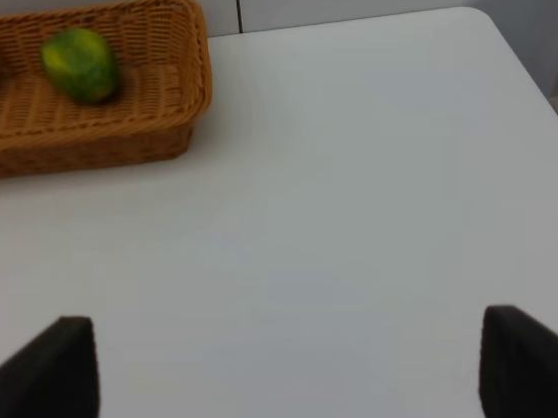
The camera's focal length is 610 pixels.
Prompt: Determine whether the green fruit is wider than 5 in.
Response: no

Prompt: Any idea how far the green fruit near [78, 65] is from the tan basket near [76, 143] (inches)? No need to be exact. Just the number.
Response: 4

Prompt: Estimate the distance between the camera and the tan basket. Answer in inches. No need to be exact. Just the number.
Response: 19

